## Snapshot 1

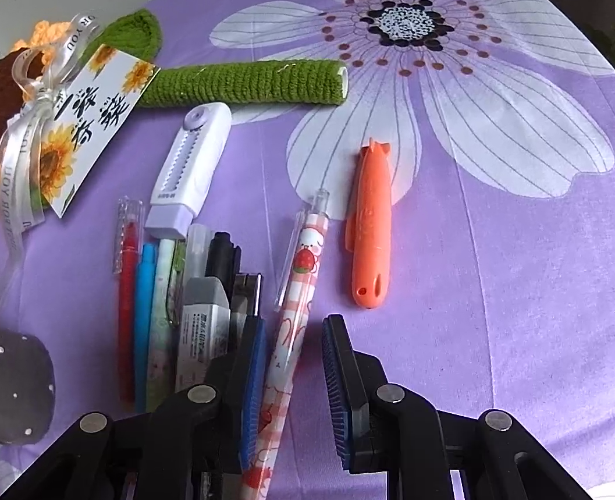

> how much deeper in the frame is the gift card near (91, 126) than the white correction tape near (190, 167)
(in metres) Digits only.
0.030
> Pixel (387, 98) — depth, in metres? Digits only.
0.157
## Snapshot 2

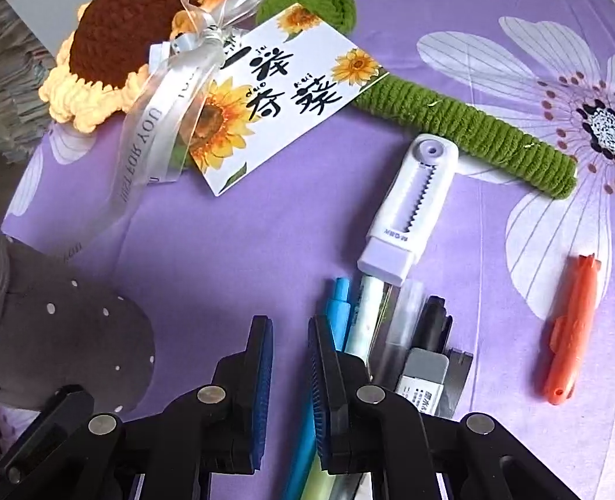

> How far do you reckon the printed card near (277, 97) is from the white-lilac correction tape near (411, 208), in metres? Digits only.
0.090
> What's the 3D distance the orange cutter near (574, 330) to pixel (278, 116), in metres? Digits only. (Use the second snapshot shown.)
0.169
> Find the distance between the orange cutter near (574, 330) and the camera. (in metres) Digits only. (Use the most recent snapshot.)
0.113
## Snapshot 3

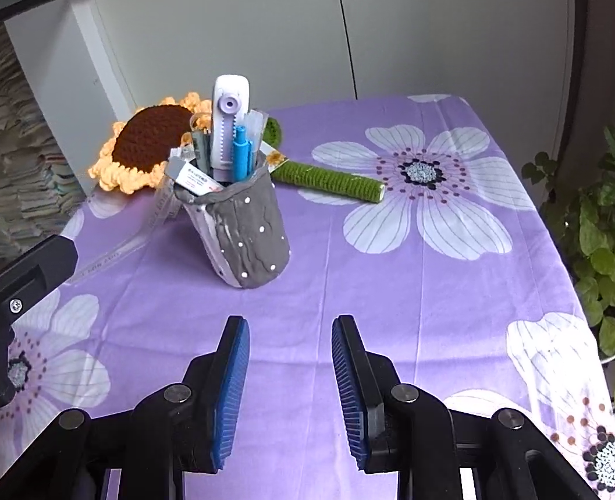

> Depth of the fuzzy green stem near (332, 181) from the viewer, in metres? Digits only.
0.350
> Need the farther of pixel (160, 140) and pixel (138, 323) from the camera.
pixel (160, 140)
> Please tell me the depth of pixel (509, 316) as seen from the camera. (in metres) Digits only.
0.228
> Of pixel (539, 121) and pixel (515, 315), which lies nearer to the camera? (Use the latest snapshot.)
pixel (515, 315)
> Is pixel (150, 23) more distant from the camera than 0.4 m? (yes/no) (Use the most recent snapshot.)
yes
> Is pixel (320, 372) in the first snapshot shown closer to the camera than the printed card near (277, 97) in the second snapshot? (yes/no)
yes
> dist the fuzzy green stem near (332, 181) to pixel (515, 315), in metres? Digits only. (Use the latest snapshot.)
0.212
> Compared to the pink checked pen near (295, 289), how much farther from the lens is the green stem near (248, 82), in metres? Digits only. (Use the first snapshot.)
0.033
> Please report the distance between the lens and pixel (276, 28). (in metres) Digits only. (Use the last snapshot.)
0.612
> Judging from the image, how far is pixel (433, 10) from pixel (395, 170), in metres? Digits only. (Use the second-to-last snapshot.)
0.156
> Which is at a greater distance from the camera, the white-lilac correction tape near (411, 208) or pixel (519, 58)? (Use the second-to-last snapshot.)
pixel (519, 58)
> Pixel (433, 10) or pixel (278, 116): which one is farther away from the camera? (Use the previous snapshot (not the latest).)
pixel (433, 10)
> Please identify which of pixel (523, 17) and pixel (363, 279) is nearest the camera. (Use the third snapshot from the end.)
pixel (363, 279)
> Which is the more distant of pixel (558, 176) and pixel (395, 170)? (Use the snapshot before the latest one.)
pixel (395, 170)
